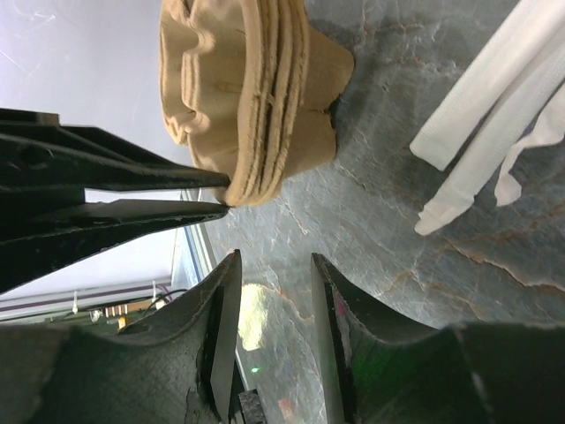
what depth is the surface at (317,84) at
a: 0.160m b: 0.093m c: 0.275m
a
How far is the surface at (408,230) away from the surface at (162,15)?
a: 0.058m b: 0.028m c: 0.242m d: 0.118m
c
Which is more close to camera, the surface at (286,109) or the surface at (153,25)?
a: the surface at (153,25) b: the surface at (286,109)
b
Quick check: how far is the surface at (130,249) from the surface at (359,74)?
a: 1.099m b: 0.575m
b
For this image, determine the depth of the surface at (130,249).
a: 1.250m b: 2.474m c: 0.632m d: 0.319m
c
